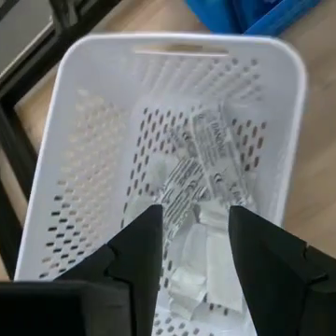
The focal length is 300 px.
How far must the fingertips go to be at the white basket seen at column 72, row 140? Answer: 135 millimeters
